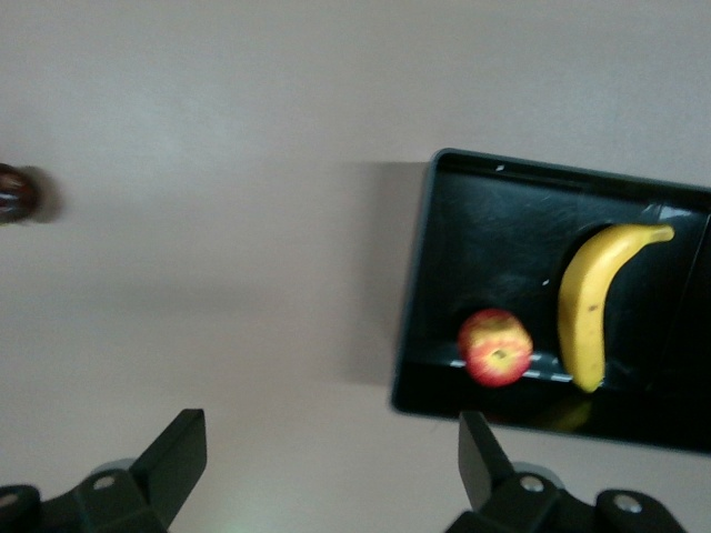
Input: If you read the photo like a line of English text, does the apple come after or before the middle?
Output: After.
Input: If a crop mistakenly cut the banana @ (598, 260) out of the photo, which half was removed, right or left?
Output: Right.
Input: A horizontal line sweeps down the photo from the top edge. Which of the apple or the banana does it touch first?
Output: The banana.
